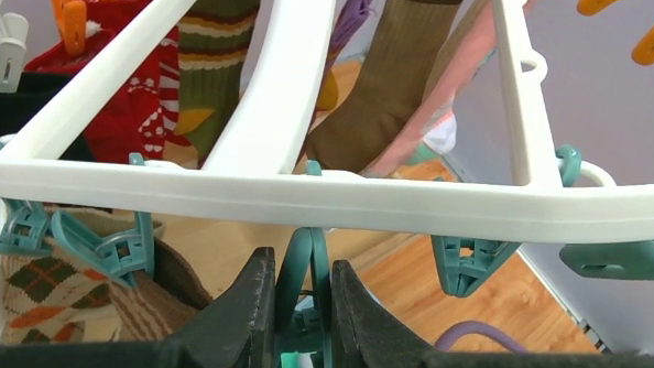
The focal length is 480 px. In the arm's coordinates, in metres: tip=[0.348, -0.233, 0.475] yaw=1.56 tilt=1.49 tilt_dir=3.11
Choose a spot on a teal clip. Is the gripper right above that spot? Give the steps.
Teal clip: at (306, 251)
Going straight down, the gripper lands at: (305, 265)
Error right in the image: about -0.006 m
Error up in the image: about -0.008 m (as if seen from straight overhead; perspective puts the point's pixel above the landing spot)
Image right, in the arm's axes = (cos(yaw), sin(yaw)) = (cos(1.56), sin(1.56)) = (0.011, 1.000)
Image up, in the arm's axes = (-sin(yaw), cos(yaw)) = (-1.000, 0.011)
Move = error right * image right + error up * image up = -0.006 * (0.011, 1.000) + (-0.008) * (-1.000, 0.011) = (0.008, -0.006) m
New position = tip + move = (0.348, -0.233) + (0.008, -0.006) = (0.356, -0.239) m
Length of the move = sqrt(0.008^2 + (-0.006)^2) = 0.010 m
Lined up (within 0.02 m)? 0.010 < 0.02, so yes
